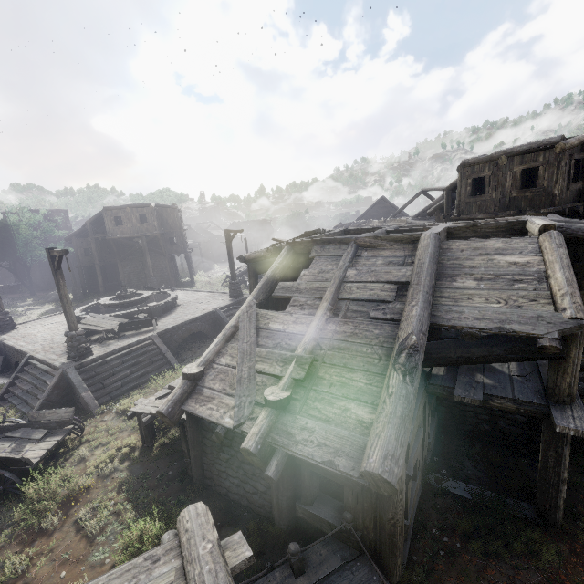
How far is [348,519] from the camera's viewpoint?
5.32 metres

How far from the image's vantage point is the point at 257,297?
8.69 m

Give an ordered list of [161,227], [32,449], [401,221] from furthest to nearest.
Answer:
[161,227] → [401,221] → [32,449]

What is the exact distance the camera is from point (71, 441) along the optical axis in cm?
957

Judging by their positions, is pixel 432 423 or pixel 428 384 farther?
pixel 432 423

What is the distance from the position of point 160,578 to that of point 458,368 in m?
6.70

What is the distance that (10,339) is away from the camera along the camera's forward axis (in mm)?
16266

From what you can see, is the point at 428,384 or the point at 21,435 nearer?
the point at 428,384

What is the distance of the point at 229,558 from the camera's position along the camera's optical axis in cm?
312

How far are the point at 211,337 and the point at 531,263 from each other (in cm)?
1572

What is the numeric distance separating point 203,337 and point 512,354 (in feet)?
52.5

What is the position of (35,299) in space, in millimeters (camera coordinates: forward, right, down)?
(33031, -29057, 877)

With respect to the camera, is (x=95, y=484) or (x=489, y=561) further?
(x=95, y=484)

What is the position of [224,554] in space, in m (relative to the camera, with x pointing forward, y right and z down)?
(3.16, -0.74, 2.84)

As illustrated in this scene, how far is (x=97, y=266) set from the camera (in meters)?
32.1

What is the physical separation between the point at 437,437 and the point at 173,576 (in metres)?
7.64

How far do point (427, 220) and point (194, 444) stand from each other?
96.2ft

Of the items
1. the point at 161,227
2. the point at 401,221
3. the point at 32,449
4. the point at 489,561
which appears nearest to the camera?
the point at 489,561

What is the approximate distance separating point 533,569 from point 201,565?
6.21m

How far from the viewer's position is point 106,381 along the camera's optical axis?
12.2 m

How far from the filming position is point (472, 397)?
577cm

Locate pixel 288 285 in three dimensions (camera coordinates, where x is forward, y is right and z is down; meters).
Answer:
(8.66, -0.09, -0.20)

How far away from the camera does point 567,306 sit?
5.15 meters
